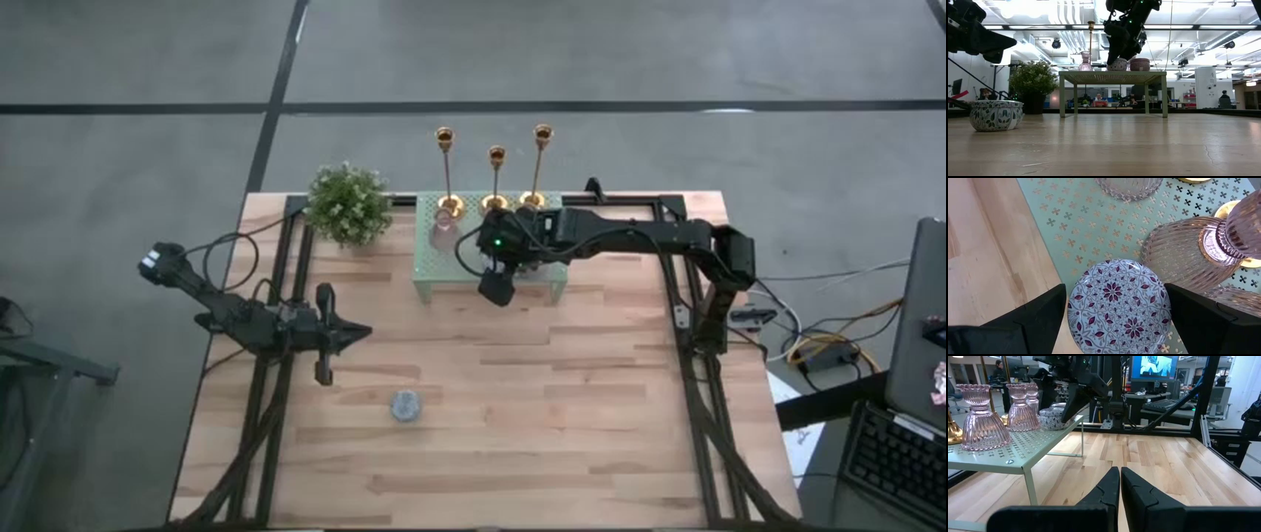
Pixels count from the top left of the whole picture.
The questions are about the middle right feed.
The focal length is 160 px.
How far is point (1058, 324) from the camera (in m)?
0.09
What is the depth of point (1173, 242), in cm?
11.3
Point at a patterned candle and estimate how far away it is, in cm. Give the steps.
Pixel: (1116, 307)
Opposite edges: (1067, 306), (1170, 306)
Size in the image = 1170 − 1067 = 103 px
True size ≈ 5.8 cm
Distance = focal length × true size ÷ size in the image = 160 × 5.8 ÷ 103 = 9.0 cm
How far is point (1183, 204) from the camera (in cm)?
15.3
